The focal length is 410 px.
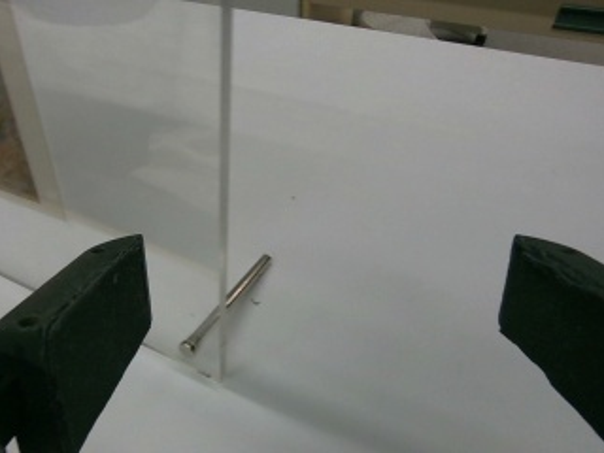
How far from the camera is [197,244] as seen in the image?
22.0cm

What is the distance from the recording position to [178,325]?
0.188 meters

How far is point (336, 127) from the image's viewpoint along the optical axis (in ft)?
1.027

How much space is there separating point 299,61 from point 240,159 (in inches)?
6.59

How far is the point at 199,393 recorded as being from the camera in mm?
165

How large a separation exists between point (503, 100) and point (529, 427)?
275 millimetres

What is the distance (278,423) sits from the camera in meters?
0.158

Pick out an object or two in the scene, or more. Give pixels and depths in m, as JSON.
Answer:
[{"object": "pin", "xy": [229, 302], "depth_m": 0.197}]

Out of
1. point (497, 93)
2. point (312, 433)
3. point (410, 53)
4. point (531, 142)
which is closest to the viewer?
point (312, 433)

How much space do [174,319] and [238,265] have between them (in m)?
0.043

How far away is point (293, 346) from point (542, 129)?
264mm

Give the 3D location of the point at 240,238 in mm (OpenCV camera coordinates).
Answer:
(-34, 7, 229)

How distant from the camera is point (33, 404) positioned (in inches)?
2.36

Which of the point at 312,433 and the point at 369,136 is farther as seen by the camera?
the point at 369,136

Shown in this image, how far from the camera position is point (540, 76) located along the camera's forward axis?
15.13 inches

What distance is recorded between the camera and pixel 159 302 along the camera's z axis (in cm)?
19.7

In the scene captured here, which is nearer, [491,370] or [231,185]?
[491,370]

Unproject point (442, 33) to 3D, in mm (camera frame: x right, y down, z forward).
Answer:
(624, -861, 1835)
